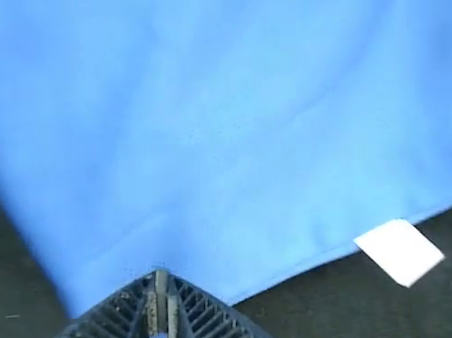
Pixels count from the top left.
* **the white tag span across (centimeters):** 1.7
